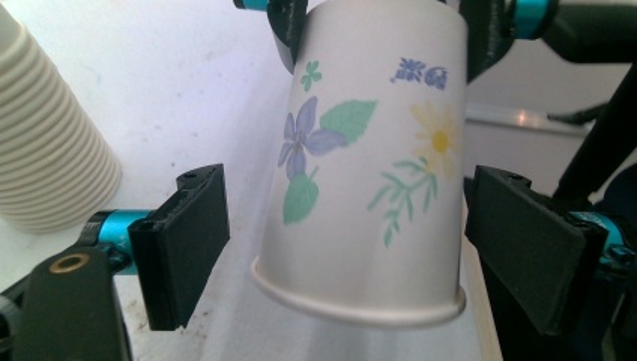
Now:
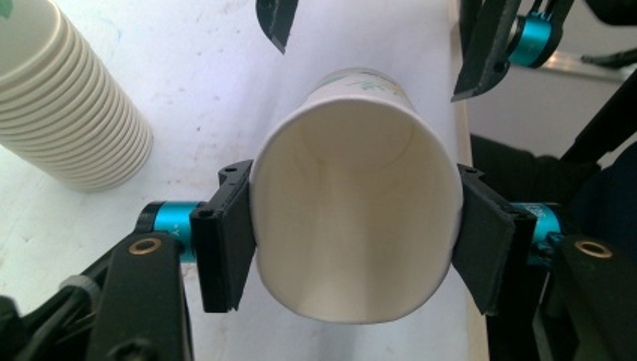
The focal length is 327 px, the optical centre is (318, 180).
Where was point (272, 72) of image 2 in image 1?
[253, 110]
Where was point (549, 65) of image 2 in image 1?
[519, 123]
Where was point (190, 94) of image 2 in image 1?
[166, 131]
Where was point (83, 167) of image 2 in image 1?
[34, 200]
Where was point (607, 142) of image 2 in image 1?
[591, 181]
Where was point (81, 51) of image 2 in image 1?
[45, 71]
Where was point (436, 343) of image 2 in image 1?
out of view
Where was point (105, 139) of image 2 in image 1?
[64, 168]
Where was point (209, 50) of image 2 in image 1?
[190, 91]
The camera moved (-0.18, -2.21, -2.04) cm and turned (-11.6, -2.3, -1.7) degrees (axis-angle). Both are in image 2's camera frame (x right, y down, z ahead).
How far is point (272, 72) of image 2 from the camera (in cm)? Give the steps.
In image 1: (253, 110)
Lens distortion: small
Corrected for the turn = (253, 110) rotated by (11.6, 2.3, 1.7) degrees = (266, 36)
Parallax in y = 36 - 72 = -36 px
Pixels from centre = 36 - 180 = -144 px
Depth = (focal length × move down - pixels from centre × move ahead) / parallax = (327 × (-2.21) - (-144) × (-2.04)) / (-36) = (-722.67 - 293.76) / (-36) = -1016.43 / (-36) = 28.2 cm
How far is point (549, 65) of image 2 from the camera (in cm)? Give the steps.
In image 1: (519, 123)
Lens distortion: small
Corrected for the turn = (519, 123) rotated by (11.6, 2.3, 1.7) degrees = (553, 56)
Parallax in y = 56 - 65 = -9 px, too small to triangulate
Depth by eye ≈ 100.5 cm
